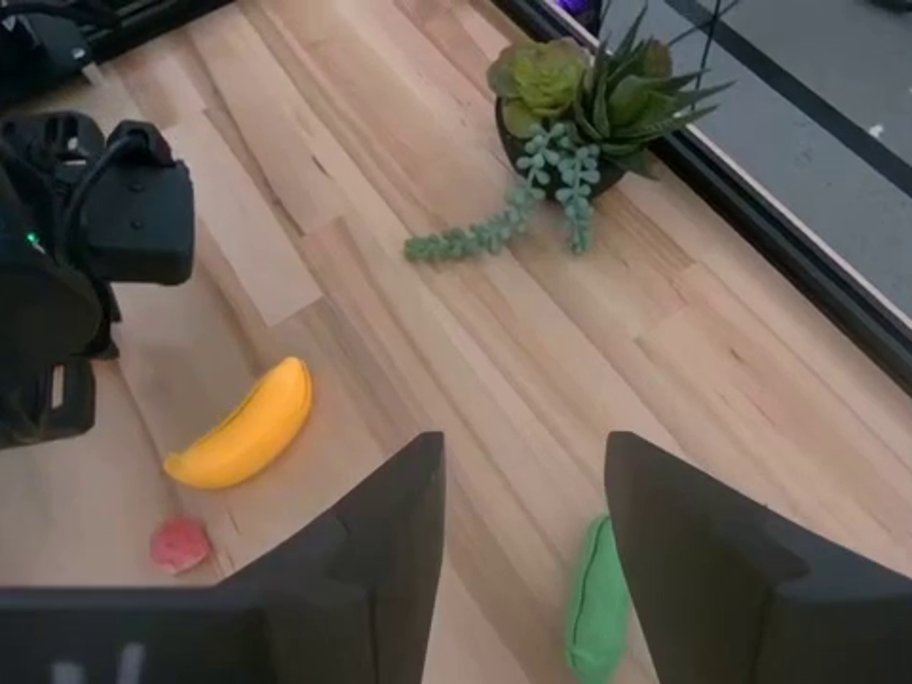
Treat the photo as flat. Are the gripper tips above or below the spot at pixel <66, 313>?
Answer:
below
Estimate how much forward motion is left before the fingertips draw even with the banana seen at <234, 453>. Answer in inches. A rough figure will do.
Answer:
8
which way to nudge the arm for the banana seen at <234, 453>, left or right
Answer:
left
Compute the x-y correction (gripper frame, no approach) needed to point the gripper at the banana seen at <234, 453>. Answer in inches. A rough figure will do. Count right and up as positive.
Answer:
(-6, -5)
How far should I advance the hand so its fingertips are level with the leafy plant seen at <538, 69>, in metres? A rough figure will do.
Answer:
0.32
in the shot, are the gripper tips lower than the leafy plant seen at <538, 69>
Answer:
yes
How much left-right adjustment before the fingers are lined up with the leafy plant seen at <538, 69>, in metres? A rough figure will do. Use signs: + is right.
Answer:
0.03
